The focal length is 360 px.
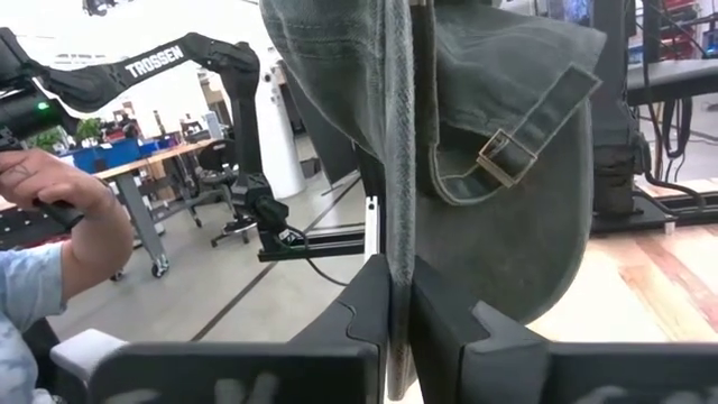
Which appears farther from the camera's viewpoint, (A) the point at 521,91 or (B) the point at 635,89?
(B) the point at 635,89

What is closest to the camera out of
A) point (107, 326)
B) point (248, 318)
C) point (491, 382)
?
point (491, 382)

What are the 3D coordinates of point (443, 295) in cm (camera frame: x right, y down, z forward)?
(1.8, 1.9, 7.7)

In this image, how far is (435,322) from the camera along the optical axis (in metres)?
0.07

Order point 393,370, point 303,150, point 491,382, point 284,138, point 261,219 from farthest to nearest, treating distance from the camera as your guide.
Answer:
point 303,150
point 284,138
point 261,219
point 393,370
point 491,382

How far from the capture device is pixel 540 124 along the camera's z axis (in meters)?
0.13

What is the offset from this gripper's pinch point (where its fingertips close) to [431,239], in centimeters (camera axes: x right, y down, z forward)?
(1.7, -0.5, 3.3)

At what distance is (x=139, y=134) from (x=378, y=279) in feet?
13.21

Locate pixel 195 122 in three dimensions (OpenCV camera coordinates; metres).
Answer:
(-1.796, -0.885, 3.965)

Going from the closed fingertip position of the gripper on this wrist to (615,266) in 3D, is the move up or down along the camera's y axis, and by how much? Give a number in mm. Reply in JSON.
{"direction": "down", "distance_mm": 62}

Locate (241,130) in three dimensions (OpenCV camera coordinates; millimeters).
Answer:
(-209, -129, 641)

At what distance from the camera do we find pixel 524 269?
0.15 meters

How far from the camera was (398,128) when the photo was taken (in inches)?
3.24

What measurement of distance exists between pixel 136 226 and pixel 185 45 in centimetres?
313.2

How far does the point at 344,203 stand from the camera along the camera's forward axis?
369.6cm

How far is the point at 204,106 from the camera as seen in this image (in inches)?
169.52

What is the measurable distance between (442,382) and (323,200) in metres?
3.94

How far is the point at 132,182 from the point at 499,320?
3653 mm

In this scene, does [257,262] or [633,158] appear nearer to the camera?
[633,158]

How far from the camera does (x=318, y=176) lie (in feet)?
16.75

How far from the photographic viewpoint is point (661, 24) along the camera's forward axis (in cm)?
121.8

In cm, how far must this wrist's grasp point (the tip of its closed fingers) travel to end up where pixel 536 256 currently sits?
7.4

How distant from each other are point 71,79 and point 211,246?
11.272 feet

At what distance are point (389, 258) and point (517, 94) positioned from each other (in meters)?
0.08

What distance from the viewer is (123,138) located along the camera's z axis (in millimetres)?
3210

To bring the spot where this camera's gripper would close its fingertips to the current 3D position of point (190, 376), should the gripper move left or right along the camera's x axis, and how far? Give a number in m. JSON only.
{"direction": "left", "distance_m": 0.028}

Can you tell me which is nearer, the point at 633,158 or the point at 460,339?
the point at 460,339
